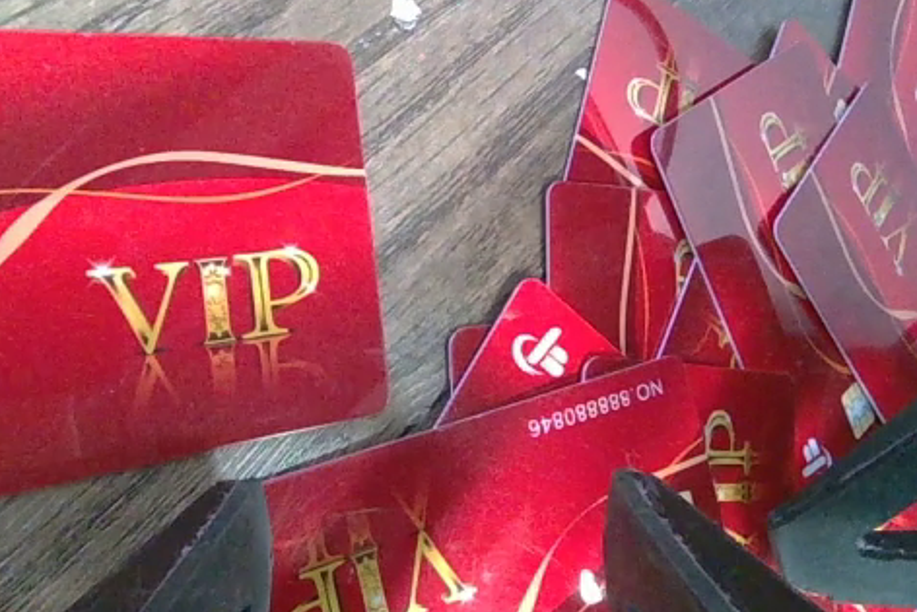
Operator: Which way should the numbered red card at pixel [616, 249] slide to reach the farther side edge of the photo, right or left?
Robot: left
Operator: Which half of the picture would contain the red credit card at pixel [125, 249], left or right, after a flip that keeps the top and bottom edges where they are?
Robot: right
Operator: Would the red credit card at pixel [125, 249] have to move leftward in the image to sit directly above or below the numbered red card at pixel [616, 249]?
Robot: no
